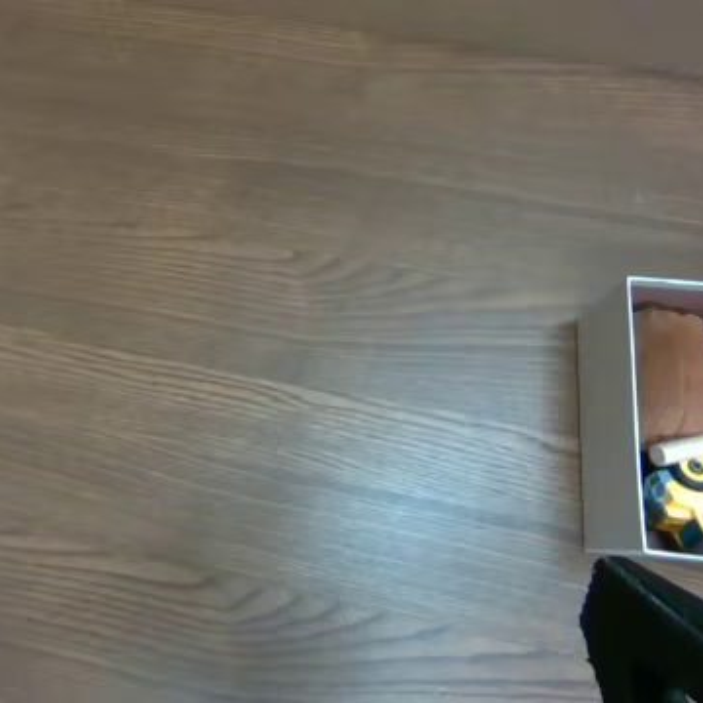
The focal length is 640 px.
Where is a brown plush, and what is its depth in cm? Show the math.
Position in the image: (678, 391)
Edge pixels: (674, 314), (679, 437)
Span in the image = sqrt((679 - 674)^2 + (437 - 314)^2) = 123 px
Real span ≈ 8.9 cm
Distance = focal length * real span / span in the image = 640 * 8.9 / 123 = 46.3 cm
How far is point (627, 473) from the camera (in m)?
0.43
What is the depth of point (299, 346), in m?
0.55
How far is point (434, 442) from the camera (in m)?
0.52
